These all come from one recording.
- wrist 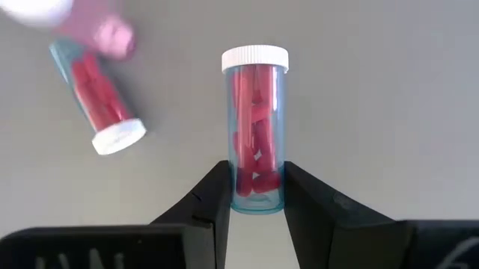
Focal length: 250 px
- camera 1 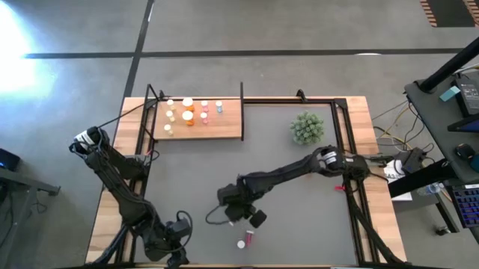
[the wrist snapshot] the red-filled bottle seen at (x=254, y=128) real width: 0.02 metres.
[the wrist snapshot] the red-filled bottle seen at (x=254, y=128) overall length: 0.06 metres.
